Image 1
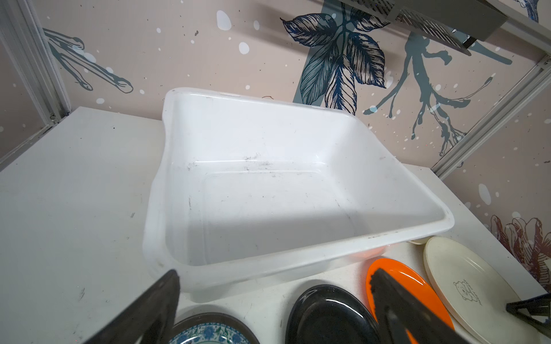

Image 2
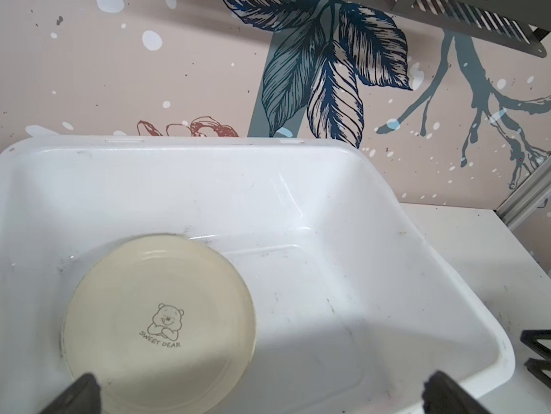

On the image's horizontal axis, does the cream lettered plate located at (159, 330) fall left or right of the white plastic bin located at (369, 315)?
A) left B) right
A
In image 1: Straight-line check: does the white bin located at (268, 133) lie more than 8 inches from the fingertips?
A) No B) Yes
B
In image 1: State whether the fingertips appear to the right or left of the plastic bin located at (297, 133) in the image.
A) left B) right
A
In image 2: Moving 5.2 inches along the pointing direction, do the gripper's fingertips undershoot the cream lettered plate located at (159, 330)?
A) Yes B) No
A
